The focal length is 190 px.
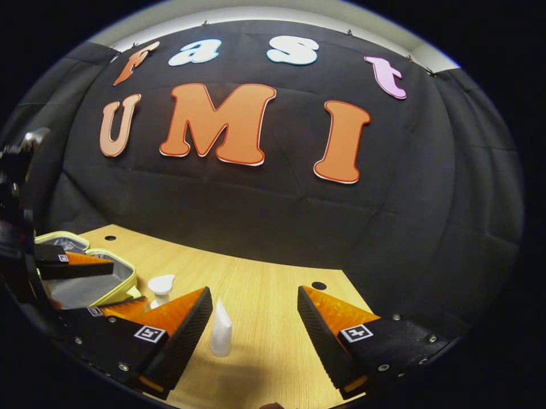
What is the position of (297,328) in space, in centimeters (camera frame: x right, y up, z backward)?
(6.7, -32.5, -32.4)

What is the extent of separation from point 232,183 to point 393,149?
56.9 cm

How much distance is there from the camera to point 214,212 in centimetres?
57.1

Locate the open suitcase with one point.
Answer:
(86, 284)

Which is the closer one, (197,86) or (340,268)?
(197,86)

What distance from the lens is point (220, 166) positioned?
52.5 cm

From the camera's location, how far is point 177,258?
535mm

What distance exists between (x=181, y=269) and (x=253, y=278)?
0.762 ft

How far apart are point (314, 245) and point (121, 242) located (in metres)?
0.730

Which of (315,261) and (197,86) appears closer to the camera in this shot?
(197,86)

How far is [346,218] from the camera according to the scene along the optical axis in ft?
1.891

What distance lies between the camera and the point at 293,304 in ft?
1.376

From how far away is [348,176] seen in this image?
533 millimetres

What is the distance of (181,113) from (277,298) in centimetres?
71.4

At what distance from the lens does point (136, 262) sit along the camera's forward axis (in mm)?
428

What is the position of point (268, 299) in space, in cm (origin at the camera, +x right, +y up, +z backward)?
(-0.6, -29.2, -43.2)

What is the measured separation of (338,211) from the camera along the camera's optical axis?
56.8 cm

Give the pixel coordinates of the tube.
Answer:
[220, 335]

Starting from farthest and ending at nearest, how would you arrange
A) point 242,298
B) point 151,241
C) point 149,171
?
point 151,241
point 149,171
point 242,298
